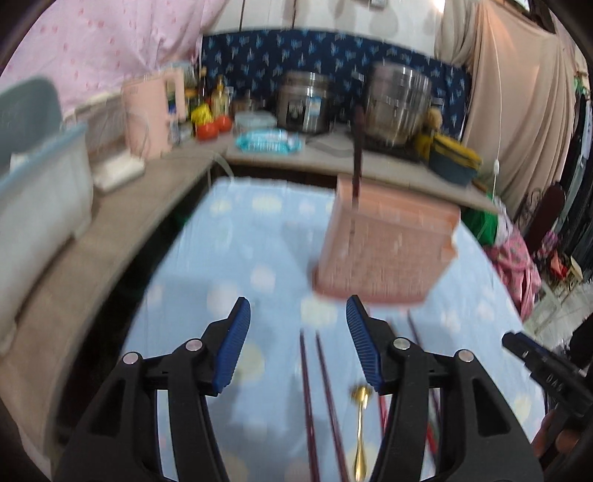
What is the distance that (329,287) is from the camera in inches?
11.48

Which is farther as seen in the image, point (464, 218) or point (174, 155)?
point (464, 218)

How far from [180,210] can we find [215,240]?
5.59 inches

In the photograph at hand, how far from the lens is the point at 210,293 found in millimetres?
282

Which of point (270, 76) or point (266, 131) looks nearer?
point (266, 131)

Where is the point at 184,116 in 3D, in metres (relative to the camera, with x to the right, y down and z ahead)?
(-0.311, -0.343, 0.508)

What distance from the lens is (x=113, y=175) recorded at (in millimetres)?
380

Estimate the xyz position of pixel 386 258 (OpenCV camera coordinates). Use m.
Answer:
(0.103, 0.020, 0.250)

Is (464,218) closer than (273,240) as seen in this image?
No

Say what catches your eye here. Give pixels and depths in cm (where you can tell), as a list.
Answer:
- dark chopstick (357, 148)
- pink perforated utensil caddy (386, 253): 24.5 cm
- blue spotted tablecloth (237, 267): 32.2 cm
- gold spoon (360, 427): 17.5 cm
- pink kettle (149, 111): 43.5 cm

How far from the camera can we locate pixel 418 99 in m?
0.638

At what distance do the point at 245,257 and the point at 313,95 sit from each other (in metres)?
0.724

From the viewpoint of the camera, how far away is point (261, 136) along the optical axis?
655 mm

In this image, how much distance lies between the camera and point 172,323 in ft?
0.786

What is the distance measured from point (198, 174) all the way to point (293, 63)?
0.847 metres

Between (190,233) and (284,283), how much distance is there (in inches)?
7.52

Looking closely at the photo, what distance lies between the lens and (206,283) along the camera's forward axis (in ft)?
0.961

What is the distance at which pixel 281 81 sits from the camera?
761 millimetres
